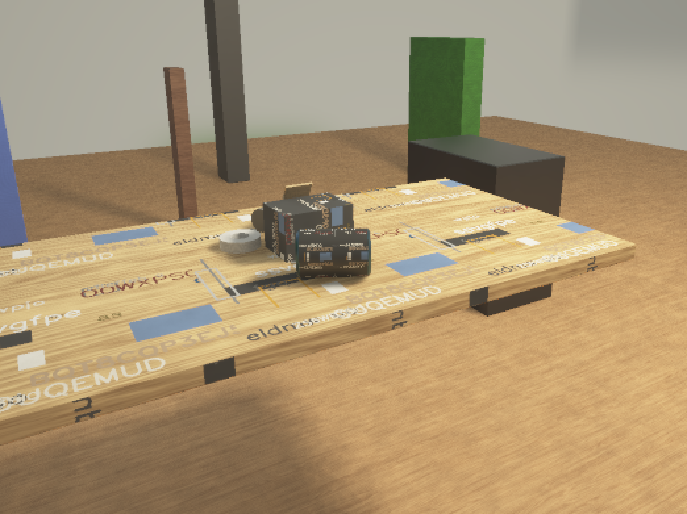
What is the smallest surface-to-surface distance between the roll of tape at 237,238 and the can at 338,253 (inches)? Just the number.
4.6
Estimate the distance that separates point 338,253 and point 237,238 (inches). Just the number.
10.3
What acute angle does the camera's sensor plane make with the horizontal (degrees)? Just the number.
68
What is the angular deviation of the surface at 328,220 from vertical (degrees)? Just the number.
0
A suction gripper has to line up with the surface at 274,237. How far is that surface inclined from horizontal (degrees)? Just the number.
90
